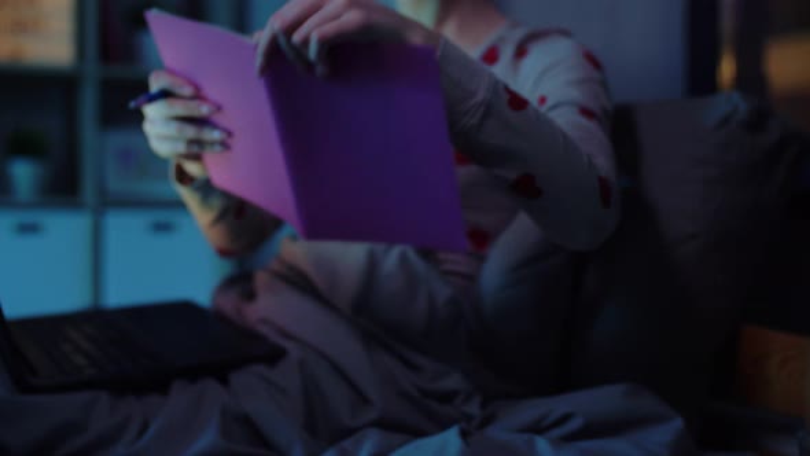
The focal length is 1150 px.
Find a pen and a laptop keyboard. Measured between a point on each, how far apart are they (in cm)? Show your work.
Pen: pixel (150, 98), depth: about 127.2 cm
Laptop keyboard: pixel (89, 348), depth: about 119.3 cm
Gap across the image: about 27.3 cm
Depth gap = 127.2 - 119.3 = 7.9 cm
Straight-line distance = sqrt(gap across the image^2 + depth gap^2) = sqrt(27.3^2 + 7.9^2) = 28.4 cm
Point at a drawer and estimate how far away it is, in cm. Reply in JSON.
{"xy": [155, 258], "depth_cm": 270.3}
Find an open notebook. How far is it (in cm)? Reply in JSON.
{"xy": [328, 136], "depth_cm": 109.5}
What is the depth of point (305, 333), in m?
1.208
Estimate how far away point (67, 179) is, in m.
2.952
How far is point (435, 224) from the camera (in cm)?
111.3
